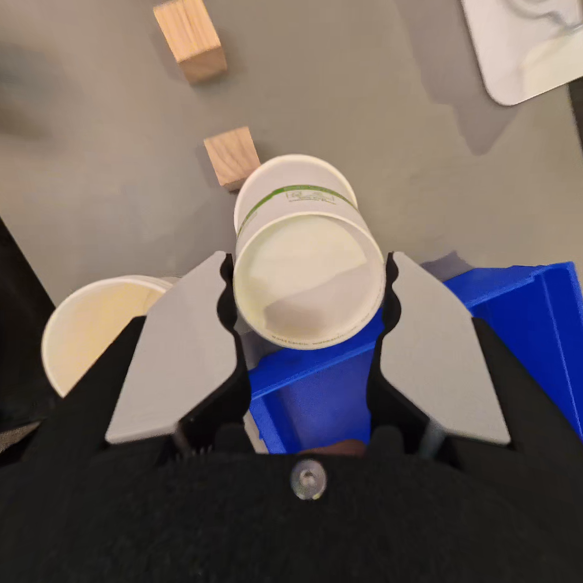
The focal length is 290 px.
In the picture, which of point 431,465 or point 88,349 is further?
point 88,349

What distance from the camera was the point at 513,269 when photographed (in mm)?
258

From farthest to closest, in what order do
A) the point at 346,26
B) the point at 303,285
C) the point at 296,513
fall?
the point at 346,26 > the point at 303,285 > the point at 296,513

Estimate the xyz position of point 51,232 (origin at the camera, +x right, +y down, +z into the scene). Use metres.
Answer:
(-0.221, -0.056, 0.288)

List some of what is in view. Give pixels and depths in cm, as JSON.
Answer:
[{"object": "upside-down white paper cup", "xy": [308, 280], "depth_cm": 11.8}, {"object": "blue bin", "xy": [531, 323], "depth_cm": 27.8}]

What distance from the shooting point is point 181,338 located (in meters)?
0.084

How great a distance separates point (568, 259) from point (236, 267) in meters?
0.413

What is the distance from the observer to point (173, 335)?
8.6cm

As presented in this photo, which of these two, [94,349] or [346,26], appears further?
[346,26]

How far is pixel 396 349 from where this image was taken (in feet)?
0.254

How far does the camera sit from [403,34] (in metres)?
0.271

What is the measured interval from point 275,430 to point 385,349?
24.0cm

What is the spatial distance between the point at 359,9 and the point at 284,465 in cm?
37.5

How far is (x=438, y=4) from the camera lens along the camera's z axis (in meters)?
0.267

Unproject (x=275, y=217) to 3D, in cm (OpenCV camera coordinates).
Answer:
(-0.5, -2.7, 10.5)

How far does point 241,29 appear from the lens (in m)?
0.263

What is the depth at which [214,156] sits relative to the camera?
9.75 inches

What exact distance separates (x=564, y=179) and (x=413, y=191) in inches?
7.23
